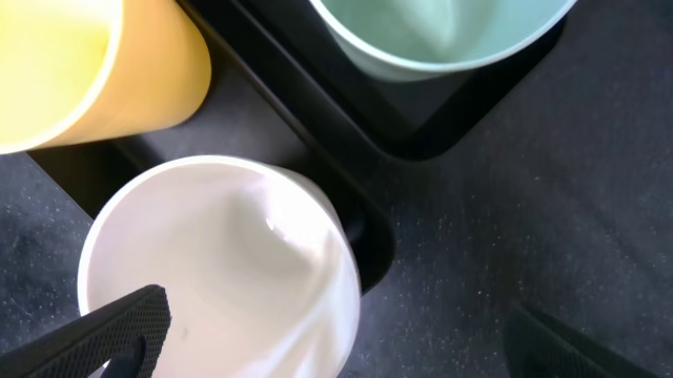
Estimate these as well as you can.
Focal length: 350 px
How far are the gripper fingertips from the cream cup near (216, 261) in cm? 7.5
